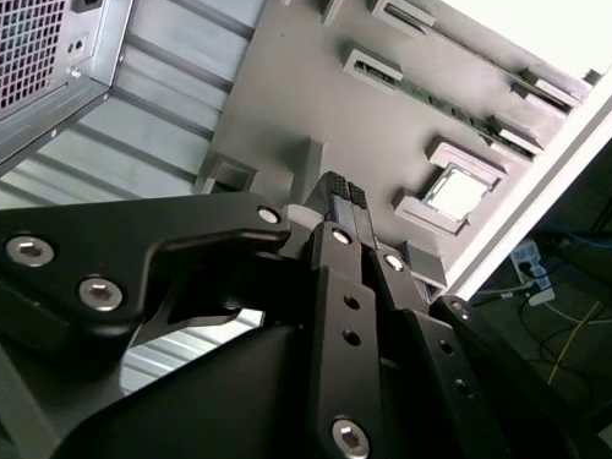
1. Quick check: how far is pixel <32, 287> from pixel <441, 339>?
A. 22.4 centimetres
B. 12.7 centimetres
C. 7.2 centimetres
D. 4.0 centimetres
C
2. Quick check: how far is pixel <551, 146> from pixel <18, 406>?
A. 15.9 centimetres
B. 55.0 centimetres
C. 36.4 centimetres
D. 24.1 centimetres
C
3. Quick check: how far is pixel <477, 318> from pixel <125, 250>?
A. 16.2 centimetres
B. 8.4 centimetres
B
4. Checking: how far is pixel <125, 250> from my camera right now?
A. 8.1 centimetres
B. 4.2 centimetres
C. 2.2 centimetres
A
5. From the camera, how far is pixel <32, 287>?
A. 6.6 centimetres
B. 3.5 centimetres
A
6. How far away does pixel <441, 339> sit from the point where this was shot?
A. 6.4 centimetres
B. 4.4 centimetres
C. 9.5 centimetres
D. 3.0 centimetres
C
